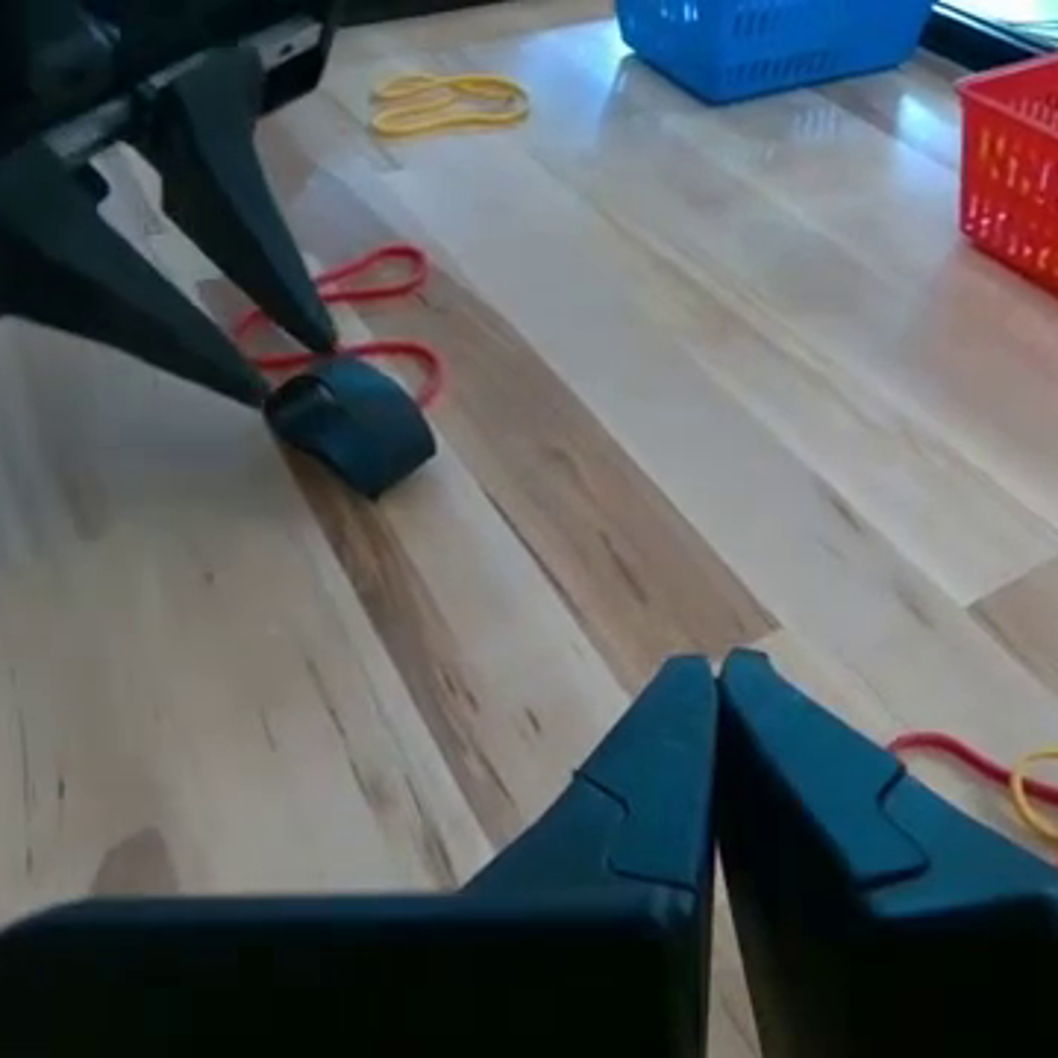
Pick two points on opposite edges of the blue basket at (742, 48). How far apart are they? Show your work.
Physical span ≈ 14.1 cm
Edges: (636, 51), (909, 51)
Apparent span = 909 - 636 = 273 px
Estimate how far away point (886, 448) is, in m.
0.288
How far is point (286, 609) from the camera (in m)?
0.238
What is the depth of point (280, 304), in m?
0.260
